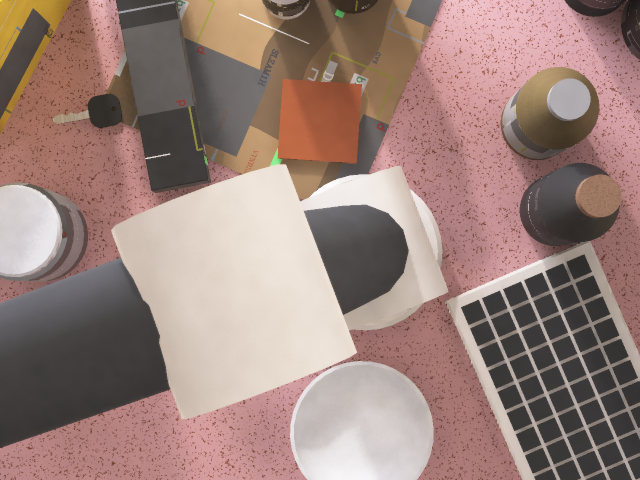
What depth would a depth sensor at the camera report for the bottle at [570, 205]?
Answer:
1.26 meters
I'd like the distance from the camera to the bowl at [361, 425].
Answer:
1.43 meters
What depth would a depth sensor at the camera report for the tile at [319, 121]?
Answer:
1.44 meters
